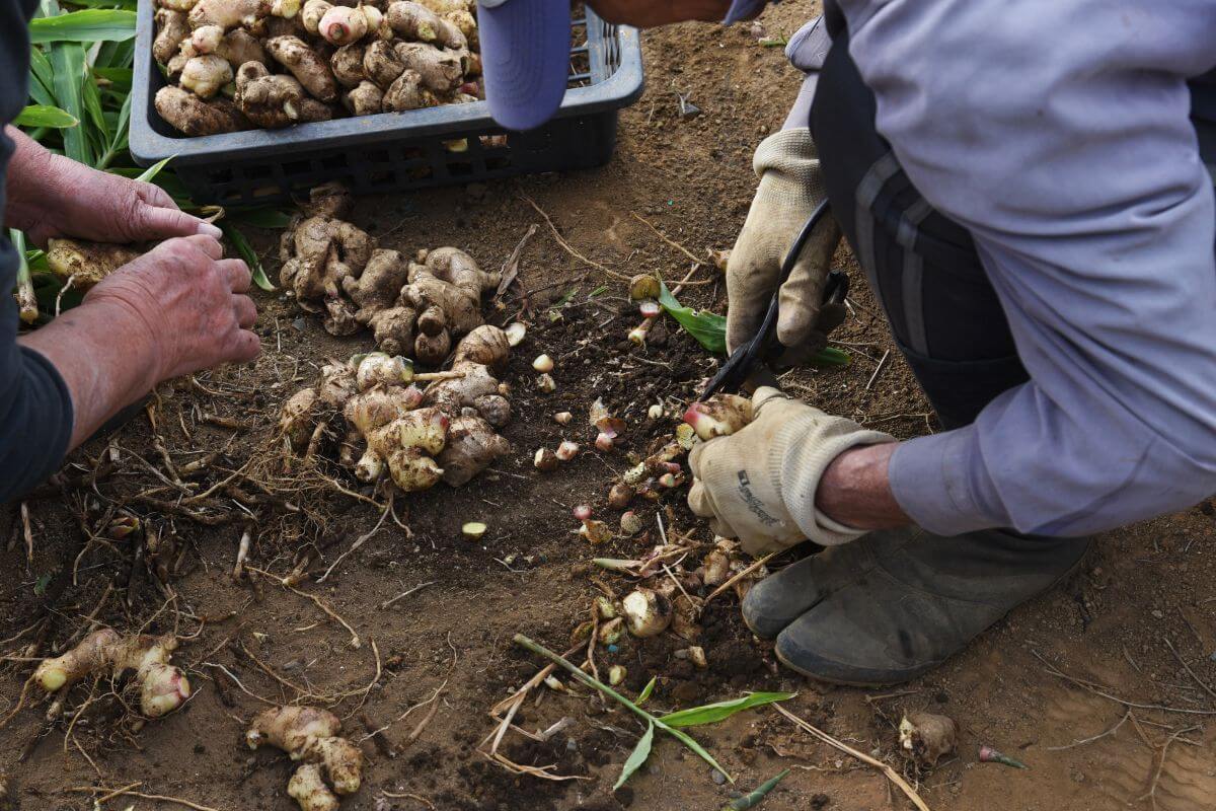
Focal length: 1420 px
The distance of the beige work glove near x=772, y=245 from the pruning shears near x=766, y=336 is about 3 inches.
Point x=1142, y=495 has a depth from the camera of 34 inches.
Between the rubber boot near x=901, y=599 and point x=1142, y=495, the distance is 10 inches.
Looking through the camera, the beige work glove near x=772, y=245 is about 46 inches away.
